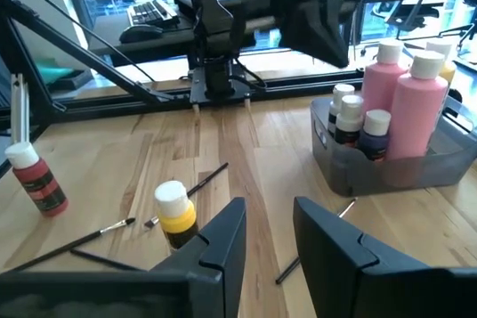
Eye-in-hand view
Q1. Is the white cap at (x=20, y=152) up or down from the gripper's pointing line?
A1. Down

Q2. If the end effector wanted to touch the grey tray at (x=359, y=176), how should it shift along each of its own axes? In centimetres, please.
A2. Right: 12.4 centimetres, down: 8.8 centimetres, forward: 22.1 centimetres

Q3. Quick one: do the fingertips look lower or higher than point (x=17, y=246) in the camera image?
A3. Higher

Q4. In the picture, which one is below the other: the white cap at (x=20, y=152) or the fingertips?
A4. The fingertips

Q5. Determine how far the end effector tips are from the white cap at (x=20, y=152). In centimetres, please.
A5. Roughly 34.5 centimetres

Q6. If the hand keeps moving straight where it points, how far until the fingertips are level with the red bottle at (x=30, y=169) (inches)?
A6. Roughly 8.4 inches

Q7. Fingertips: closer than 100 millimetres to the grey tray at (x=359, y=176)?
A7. No

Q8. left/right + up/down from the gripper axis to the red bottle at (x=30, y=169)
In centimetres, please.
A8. Left: 26.5 centimetres, down: 7.5 centimetres

